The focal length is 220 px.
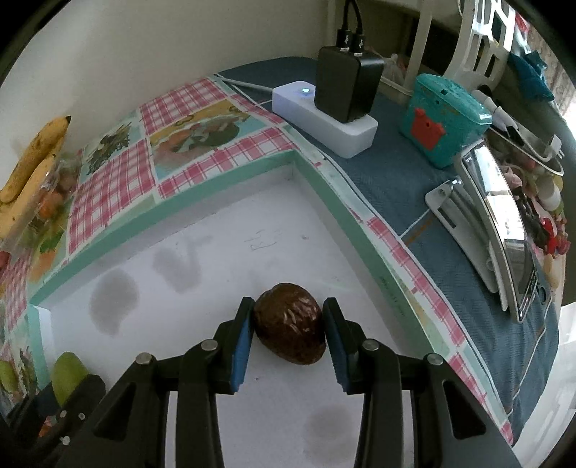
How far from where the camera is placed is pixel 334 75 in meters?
0.14

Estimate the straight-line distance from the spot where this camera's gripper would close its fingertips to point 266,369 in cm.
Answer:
4.0

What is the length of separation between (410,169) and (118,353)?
0.992 ft

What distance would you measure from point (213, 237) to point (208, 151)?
8.9cm

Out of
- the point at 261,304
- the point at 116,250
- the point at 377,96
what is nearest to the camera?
the point at 261,304

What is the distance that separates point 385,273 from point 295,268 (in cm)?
5.7

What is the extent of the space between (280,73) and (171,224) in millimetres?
314

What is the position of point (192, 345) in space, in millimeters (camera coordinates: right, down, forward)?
(-60, 62, 120)

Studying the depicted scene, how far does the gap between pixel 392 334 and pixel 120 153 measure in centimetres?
35.0

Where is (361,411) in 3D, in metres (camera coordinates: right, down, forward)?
(0.046, 0.102, 0.103)

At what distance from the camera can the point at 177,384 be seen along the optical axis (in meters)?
0.06

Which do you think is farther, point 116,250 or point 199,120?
point 199,120

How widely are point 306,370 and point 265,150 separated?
0.564 ft

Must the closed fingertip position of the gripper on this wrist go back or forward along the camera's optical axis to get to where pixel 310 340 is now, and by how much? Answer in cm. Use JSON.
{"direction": "back", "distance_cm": 2.9}

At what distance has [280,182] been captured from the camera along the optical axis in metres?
0.16

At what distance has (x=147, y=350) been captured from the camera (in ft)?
0.38

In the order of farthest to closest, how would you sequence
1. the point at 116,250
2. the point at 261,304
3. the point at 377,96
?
the point at 377,96, the point at 116,250, the point at 261,304

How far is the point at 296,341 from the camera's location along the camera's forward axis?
0.325 ft

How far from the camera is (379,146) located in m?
0.20

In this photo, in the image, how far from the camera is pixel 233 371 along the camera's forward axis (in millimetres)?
66

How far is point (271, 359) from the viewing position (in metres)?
0.12

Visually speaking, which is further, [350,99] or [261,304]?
[350,99]

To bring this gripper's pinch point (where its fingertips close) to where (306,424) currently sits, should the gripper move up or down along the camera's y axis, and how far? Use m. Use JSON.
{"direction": "down", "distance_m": 0.070}

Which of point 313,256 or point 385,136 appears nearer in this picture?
point 313,256

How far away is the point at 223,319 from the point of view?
128 mm

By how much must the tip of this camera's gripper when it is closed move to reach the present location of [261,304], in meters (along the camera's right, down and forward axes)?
(-0.014, -0.008, -0.021)

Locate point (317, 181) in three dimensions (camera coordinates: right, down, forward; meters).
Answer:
(0.020, -0.043, 0.141)
